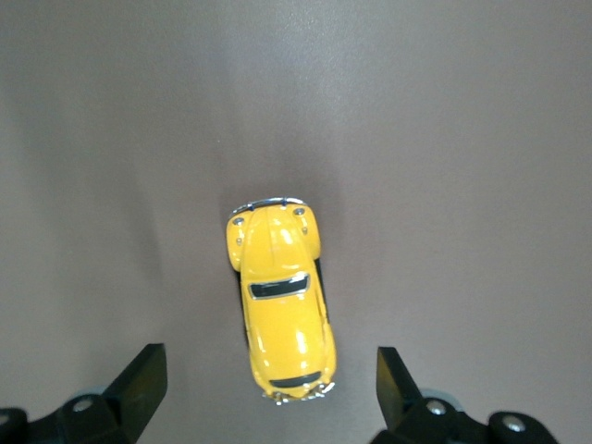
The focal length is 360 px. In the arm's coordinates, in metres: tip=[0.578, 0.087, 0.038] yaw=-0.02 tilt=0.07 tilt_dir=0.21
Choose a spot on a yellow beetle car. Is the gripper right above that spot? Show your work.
Yellow beetle car: at (279, 303)
Going straight down, the gripper lands at: (274, 344)
Gap right in the image ≈ 0.003 m
Gap up in the image ≈ 0.020 m
Image right, in the arm's axes = (cos(yaw), sin(yaw)) = (cos(-0.02), sin(-0.02)) = (1.000, -0.020)
Image up, in the arm's axes = (-sin(yaw), cos(yaw)) = (0.020, 1.000)
Move = gap right × image right + gap up × image up = 0.003 × (1.000, -0.020) + 0.020 × (0.020, 1.000) = (0.003, 0.020) m
Goal = tip + move = (0.578, 0.087) + (0.003, 0.020) = (0.581, 0.107) m
Distance to move = √(0.003² + 0.020²) = 0.02022 m
Lined up (within 0.02 m)? 0.02022 ≥ 0.02, so no
